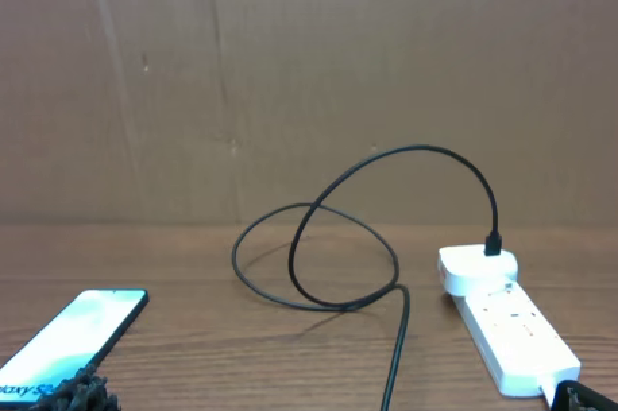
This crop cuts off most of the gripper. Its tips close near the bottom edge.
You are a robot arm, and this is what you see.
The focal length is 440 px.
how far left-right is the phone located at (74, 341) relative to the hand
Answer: 23.8 cm to the left, roughly.
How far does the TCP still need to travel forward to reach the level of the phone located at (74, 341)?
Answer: Roughly 24.3 cm ahead of the tips.
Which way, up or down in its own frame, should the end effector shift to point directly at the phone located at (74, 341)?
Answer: Go down.
